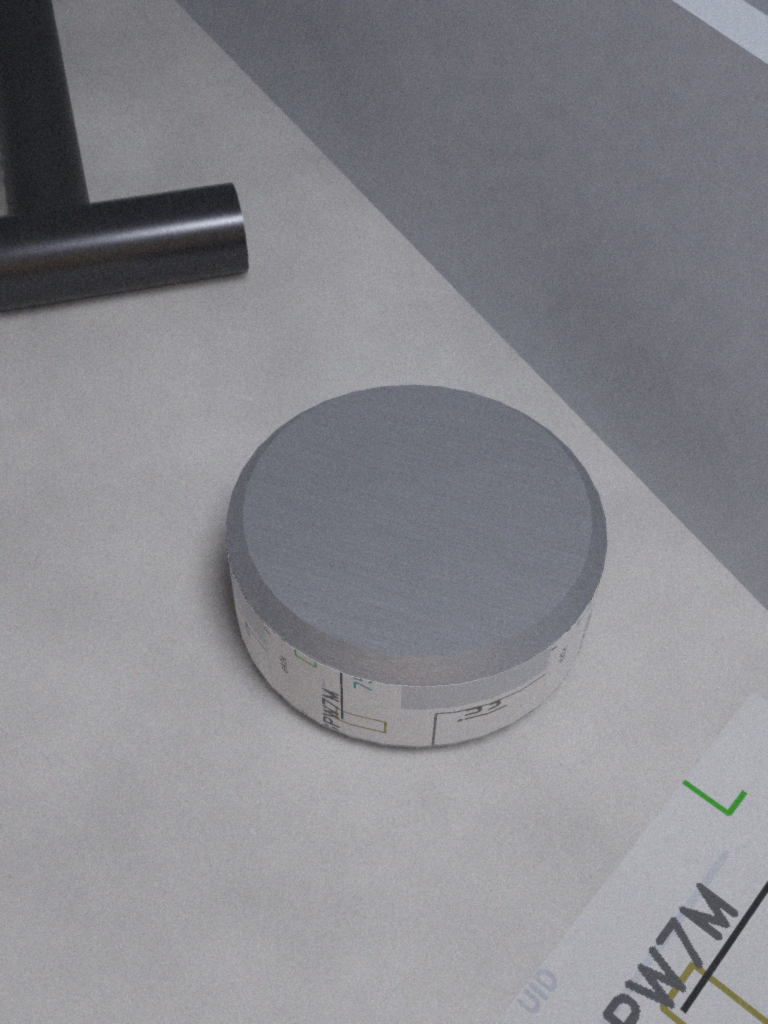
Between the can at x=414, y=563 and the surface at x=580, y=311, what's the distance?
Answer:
95mm.
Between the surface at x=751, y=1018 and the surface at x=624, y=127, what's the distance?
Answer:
187mm.
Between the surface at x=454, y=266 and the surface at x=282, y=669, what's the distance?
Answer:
154mm.
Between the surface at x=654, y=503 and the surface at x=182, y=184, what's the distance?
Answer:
194mm.
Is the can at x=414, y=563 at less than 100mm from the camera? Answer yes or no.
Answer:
No.
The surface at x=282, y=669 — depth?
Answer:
251mm.
